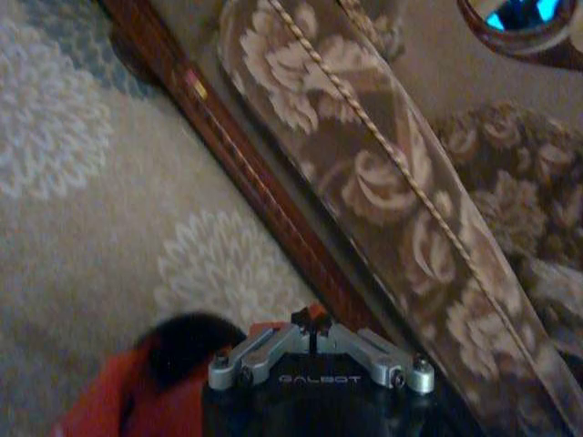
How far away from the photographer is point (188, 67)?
696 mm

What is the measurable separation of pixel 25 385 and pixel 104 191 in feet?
0.938

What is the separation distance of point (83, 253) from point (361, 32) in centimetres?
62.1

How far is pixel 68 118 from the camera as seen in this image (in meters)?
0.607

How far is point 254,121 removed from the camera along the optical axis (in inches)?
27.71

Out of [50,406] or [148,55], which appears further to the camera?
[148,55]

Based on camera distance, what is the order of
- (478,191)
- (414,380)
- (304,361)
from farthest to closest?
(478,191) > (304,361) > (414,380)

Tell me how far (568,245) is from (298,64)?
1277 millimetres

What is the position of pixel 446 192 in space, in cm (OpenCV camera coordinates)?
(31.7, -4.6, 61.7)

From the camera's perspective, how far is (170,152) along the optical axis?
76.4 cm

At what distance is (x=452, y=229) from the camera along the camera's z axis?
61.0 centimetres

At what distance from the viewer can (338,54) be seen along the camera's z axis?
555 millimetres

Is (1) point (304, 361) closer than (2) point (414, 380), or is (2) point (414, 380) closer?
(2) point (414, 380)

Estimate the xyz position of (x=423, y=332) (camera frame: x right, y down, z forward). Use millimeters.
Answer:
(294, 190, 678)

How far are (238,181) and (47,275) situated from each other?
42.1 cm

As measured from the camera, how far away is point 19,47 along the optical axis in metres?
0.594

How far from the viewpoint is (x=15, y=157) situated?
51.5 centimetres
